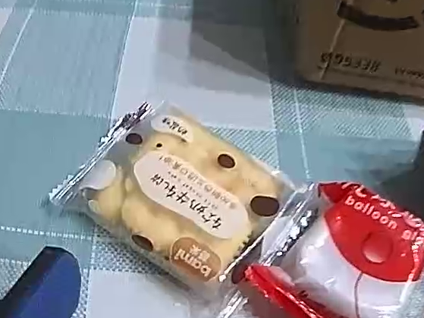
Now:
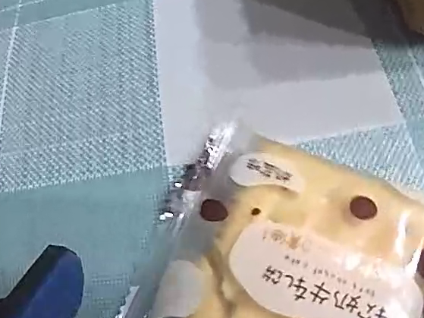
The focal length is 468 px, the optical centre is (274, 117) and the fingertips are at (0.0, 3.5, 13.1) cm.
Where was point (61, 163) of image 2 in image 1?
[43, 100]
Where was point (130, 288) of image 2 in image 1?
[67, 176]
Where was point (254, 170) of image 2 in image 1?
[166, 124]
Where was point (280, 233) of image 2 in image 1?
[170, 159]
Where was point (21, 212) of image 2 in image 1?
[6, 124]
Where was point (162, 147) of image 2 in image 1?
[111, 106]
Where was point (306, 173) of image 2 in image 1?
[196, 134]
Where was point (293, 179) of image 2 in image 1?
[187, 134]
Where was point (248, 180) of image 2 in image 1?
[160, 128]
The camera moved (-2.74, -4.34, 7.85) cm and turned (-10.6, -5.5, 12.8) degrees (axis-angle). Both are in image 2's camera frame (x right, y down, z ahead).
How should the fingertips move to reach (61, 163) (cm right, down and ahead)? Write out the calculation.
In image 1: (43, 100)
Lens distortion: large, but it mostly cancels out here
With the camera's turn undone = (43, 100) rotated by (10.6, 5.5, -12.8) degrees = (86, 61)
Parallax in y = 61 - 163 = -102 px
Pixels from centre = 61 - 117 = -56 px
Depth = (focal length * move down - pixels from centre * move ahead) / parallax = (468 * (-4.34) - (-56) * 7.85) / (-102) = (-2031.12 - (-439.6)) / (-102) = -1591.52 / (-102) = 15.6 cm
Right of the camera ~ -7.7 cm
Down from the camera ~ 1.7 cm
Offset = (right, down, depth) - fingertips = (-7.7, 1.7, 15.6) - (0.0, 3.5, 13.1) = (-7.7, -1.8, 2.5) cm
If I closed now, would that point be between the fingertips? no
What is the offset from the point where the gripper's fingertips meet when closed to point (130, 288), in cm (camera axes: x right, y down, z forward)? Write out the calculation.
In image 1: (67, 176)
Lens distortion: large, but it mostly cancels out here
With the camera's turn undone = (67, 176) rotated by (10.6, 5.5, -12.8) degrees = (129, 127)
Parallax in y = 127 - 288 = -161 px
Pixels from centre = 127 - 117 = 10 px
Depth = (focal length * move down - pixels from centre * move ahead) / parallax = (468 * (-4.34) - 10 * 7.85) / (-161) = (-2031.12 - 78.5) / (-161) = -2109.62 / (-161) = 13.1 cm
Right of the camera ~ -4.4 cm
Down from the camera ~ 5.2 cm
Offset = (right, down, depth) - fingertips = (-4.4, 5.2, 13.1) - (0.0, 3.5, 13.1) = (-4.4, 1.7, 0.0) cm
If I closed now, would that point be between the fingertips? maybe
